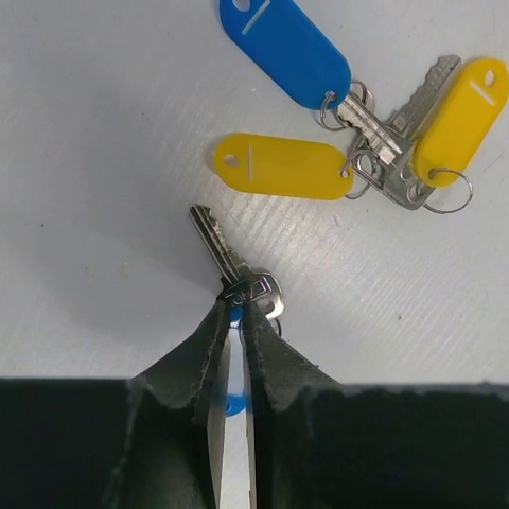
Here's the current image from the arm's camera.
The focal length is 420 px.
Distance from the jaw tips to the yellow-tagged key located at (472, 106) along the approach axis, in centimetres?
5.5 cm

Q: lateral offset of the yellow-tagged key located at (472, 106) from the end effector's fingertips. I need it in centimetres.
right by 8.3 cm

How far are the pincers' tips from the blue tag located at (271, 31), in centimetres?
9.0 cm

